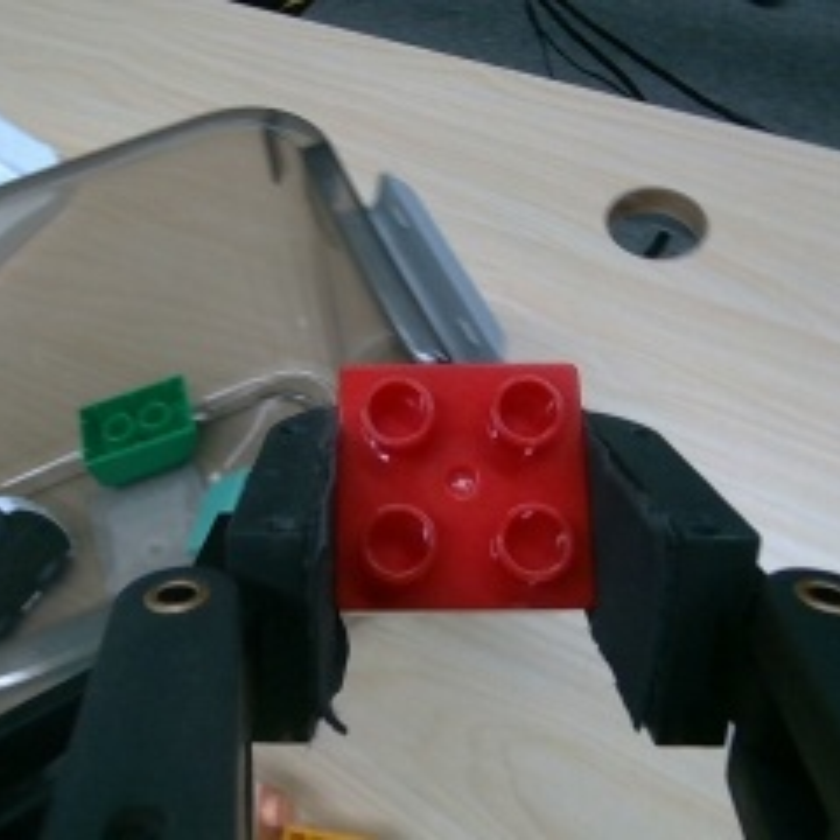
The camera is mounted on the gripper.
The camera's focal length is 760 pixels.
The green block at pixel (138, 425) is roughly 1.8 inches across.
The green block at pixel (138, 425) appears at a camera distance of 12.9 inches.
